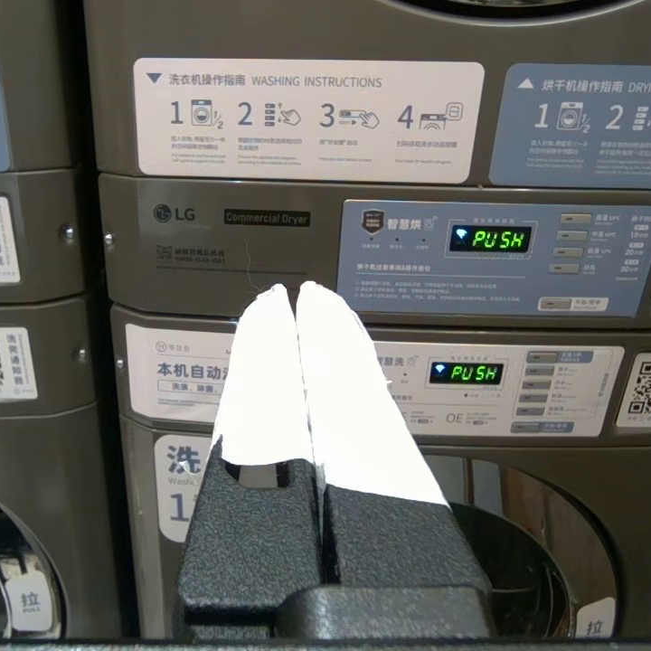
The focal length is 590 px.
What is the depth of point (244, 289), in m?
0.552
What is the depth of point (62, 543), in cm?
72.8
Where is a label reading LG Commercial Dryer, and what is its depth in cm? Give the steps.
Pixel: (240, 118)
Opposite edges: (136, 117), (476, 123)
Span in pixels = sqrt((476 - 136)**2 + (123 - 117)**2) = 340 px
Actual span ~ 28.4 cm
Distance = focal length * actual span / span in pixels = 590 * 28.4 / 340 = 49.3 cm
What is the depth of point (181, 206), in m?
0.529
